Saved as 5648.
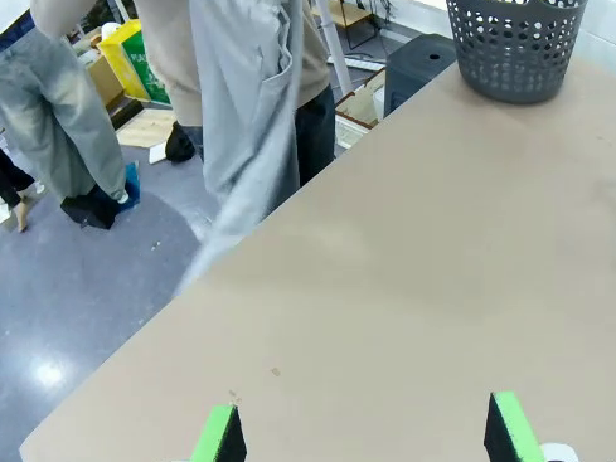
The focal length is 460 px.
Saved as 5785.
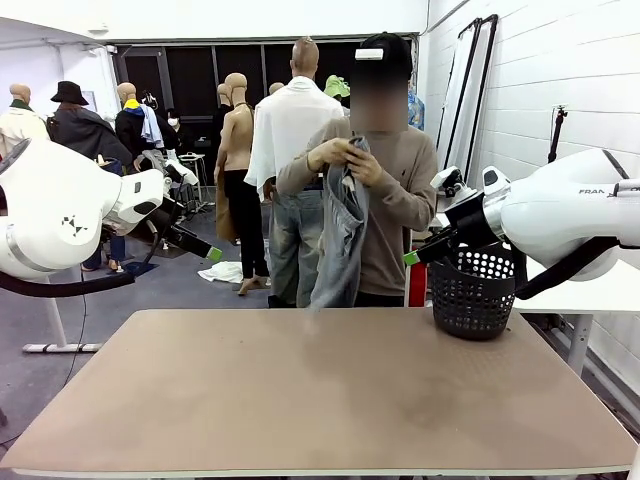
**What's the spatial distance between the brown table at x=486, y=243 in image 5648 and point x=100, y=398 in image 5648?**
0.551 m

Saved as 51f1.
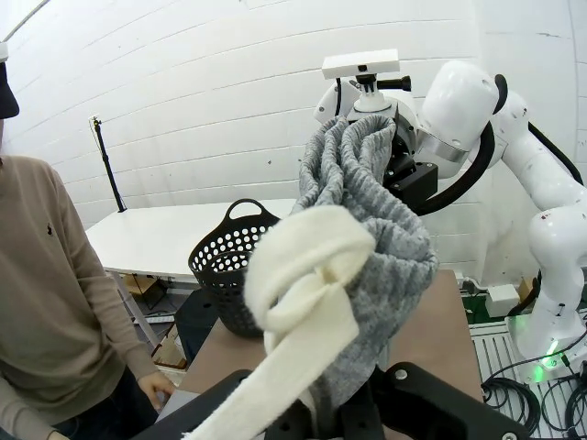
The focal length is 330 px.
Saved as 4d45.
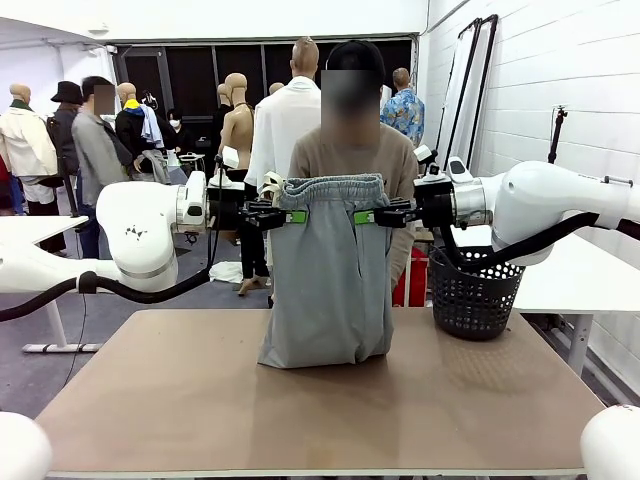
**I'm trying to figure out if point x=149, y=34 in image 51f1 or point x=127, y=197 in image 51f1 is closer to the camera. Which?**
Point x=149, y=34 in image 51f1

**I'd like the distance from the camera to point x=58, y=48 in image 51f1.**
1.696 m

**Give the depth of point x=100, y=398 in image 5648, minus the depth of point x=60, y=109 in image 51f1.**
-1.391 m

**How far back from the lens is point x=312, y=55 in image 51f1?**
1.438 m

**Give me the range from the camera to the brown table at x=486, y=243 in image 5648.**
0.556 m

